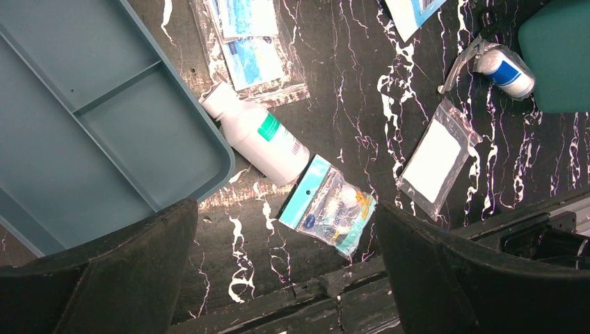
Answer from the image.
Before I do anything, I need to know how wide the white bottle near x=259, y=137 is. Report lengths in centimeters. 4.2 centimeters
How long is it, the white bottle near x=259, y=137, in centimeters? 9.9 centimeters
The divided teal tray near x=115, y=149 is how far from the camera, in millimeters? 244 millimeters
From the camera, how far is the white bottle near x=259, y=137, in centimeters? 24.7 centimeters
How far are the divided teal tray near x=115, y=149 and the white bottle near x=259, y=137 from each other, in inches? 4.6 inches
